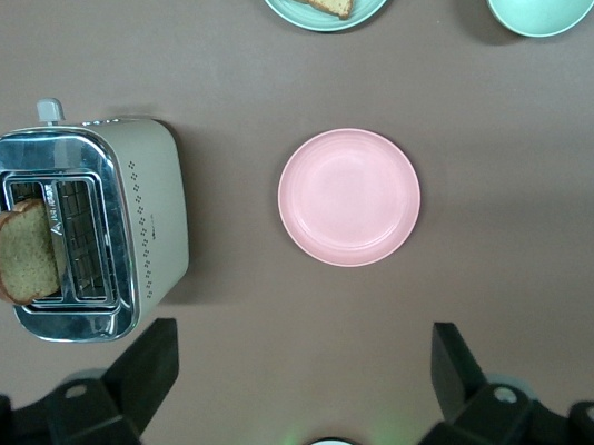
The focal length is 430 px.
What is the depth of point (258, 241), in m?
0.650
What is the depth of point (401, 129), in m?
0.605
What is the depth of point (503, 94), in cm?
58.7
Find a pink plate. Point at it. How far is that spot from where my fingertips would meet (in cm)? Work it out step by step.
Where the fingertips would meet: pixel (305, 345), depth: about 16.4 cm
Pink plate: pixel (349, 191), depth: about 62.5 cm
Forward = object depth - fingertip depth = 62.5 - 16.4 = 46.1 cm
Right of the fingertips: about 3.5 cm
Down from the fingertips: about -4.9 cm
Straight-line distance = sqrt(forward^2 + right^2 + down^2) = sqrt(46.1^2 + 3.5^2 + (-4.9)^2) = 46.5 cm
